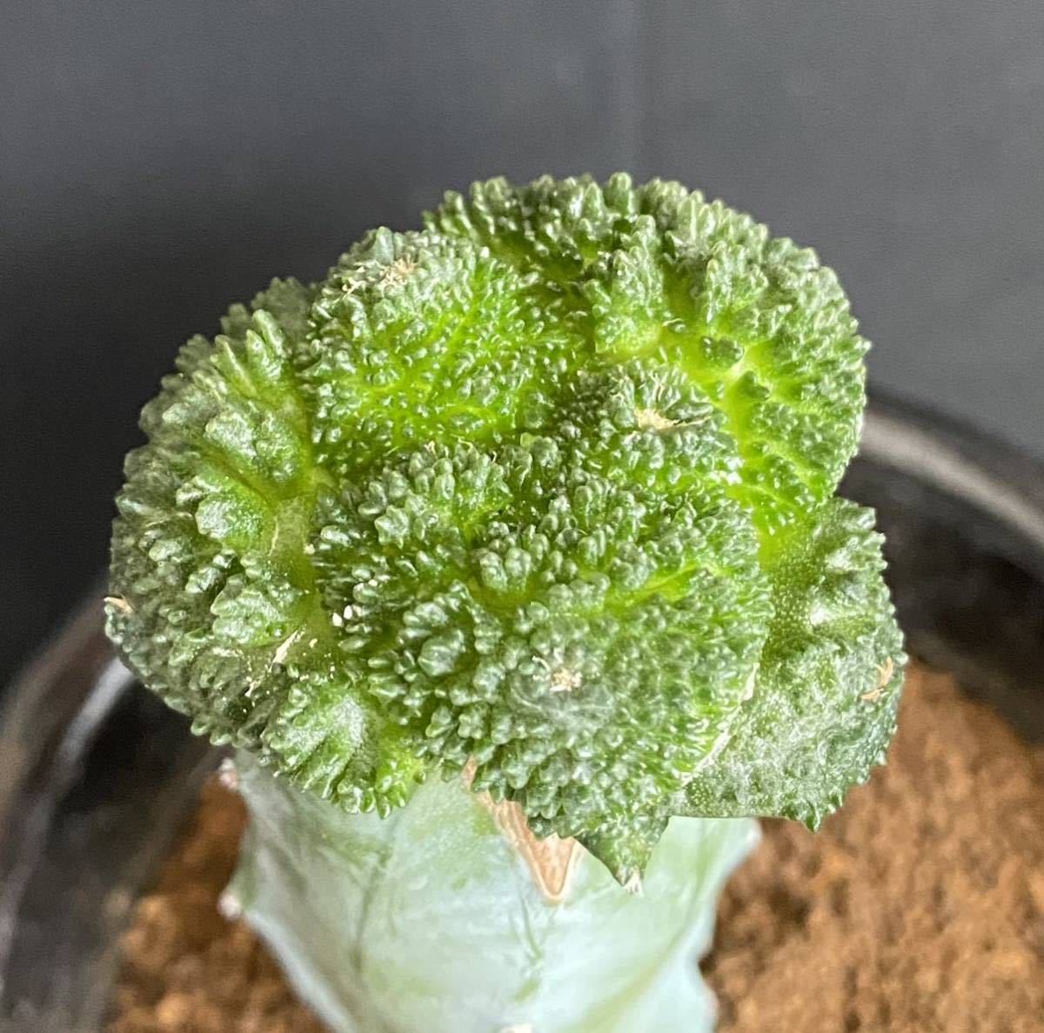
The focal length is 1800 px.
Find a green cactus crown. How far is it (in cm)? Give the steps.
Location: (527, 518)
Edges: (120, 506), (872, 531)
Span in the image = √((872 - 120)² + (531 - 506)²) = 752 px
True span ≈ 4.7 cm
Distance = focal length · true span / span in the image = 1800 · 4.7 / 752 = 11.2 cm
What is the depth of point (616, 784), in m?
0.107
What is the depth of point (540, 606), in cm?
10.5
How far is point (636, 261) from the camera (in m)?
0.114
